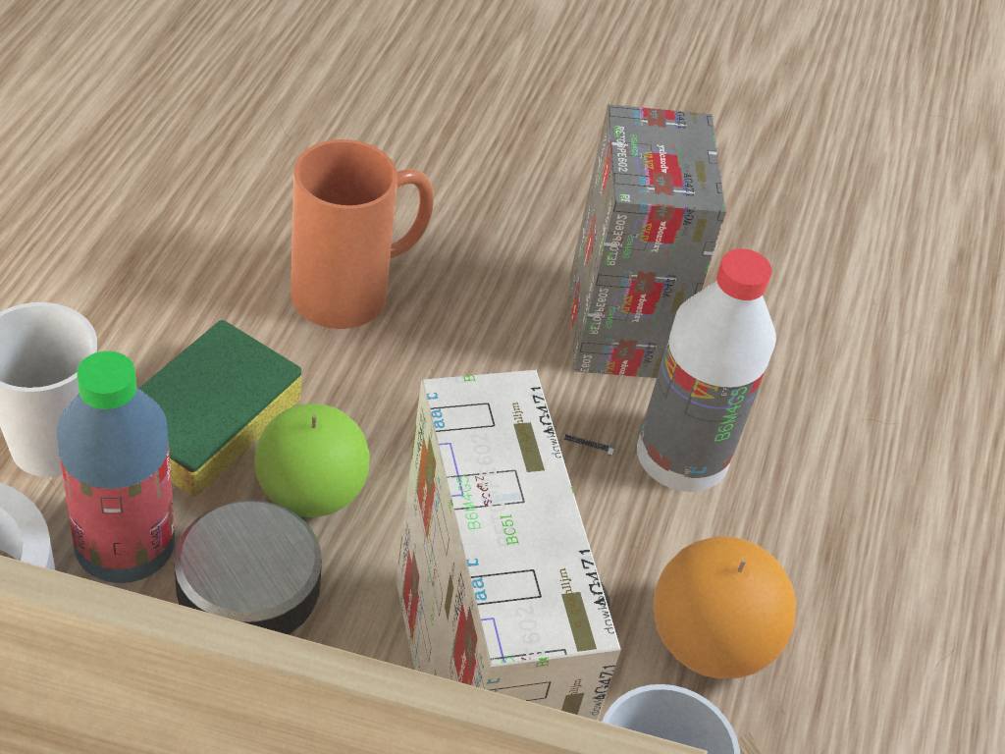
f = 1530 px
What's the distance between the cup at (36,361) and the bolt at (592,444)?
359 mm
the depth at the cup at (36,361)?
947 mm
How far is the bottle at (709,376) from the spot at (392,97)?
441 mm
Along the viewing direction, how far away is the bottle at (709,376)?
923 mm
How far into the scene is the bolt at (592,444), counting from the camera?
1017 mm
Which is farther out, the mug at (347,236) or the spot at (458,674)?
the mug at (347,236)
